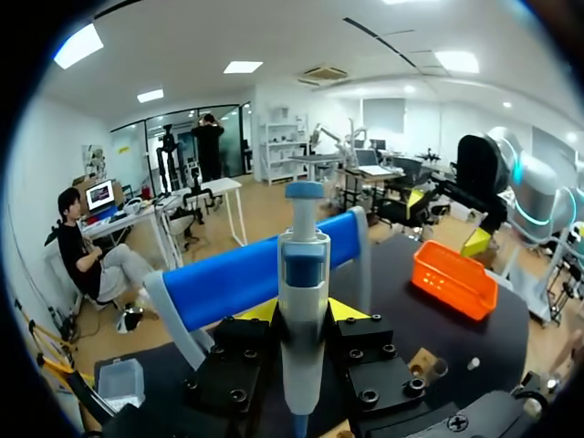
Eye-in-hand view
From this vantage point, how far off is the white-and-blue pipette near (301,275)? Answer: approximately 8.1cm
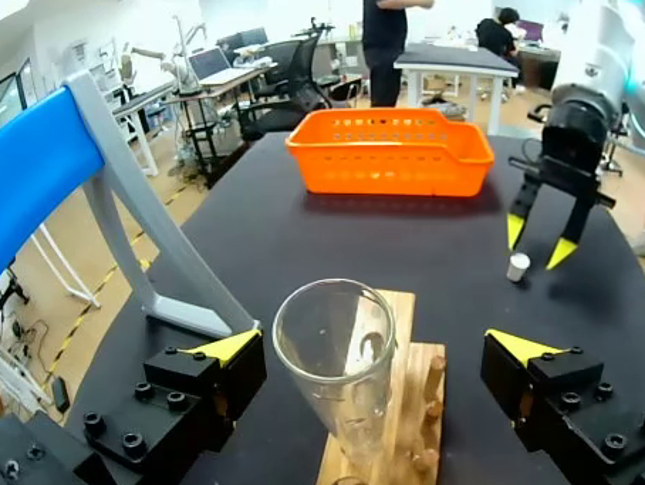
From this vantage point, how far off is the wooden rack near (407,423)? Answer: approximately 18.9cm
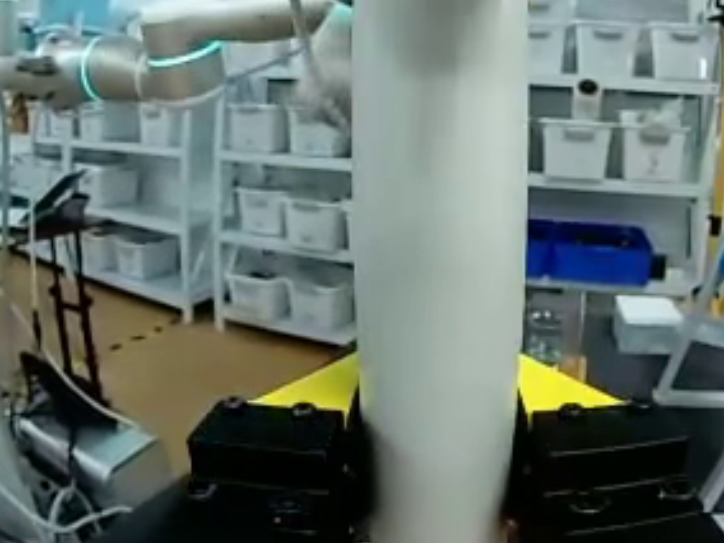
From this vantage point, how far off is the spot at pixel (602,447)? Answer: approximately 7.4cm
